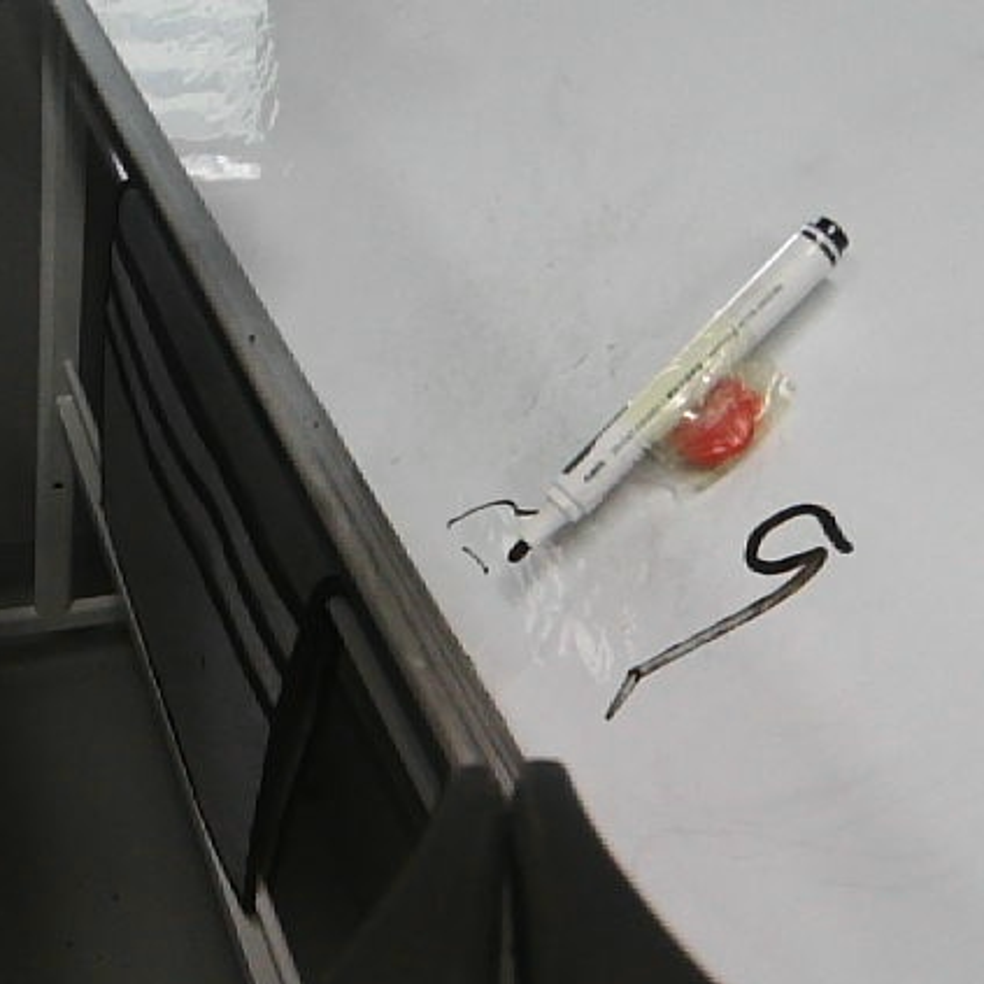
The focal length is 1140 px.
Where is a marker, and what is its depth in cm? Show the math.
Location: (806, 261)
Edge pixels: (508, 556), (839, 226)
Size in pixels = sqrt((839 - 508)**2 + (556 - 226)**2) = 467 px
Physical size ~ 14.8 cm
Distance = focal length * physical size / size in pixels = 1140 * 14.8 / 467 = 36.1 cm
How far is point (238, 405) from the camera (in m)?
0.51
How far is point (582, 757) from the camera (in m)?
0.33
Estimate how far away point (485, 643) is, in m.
0.36
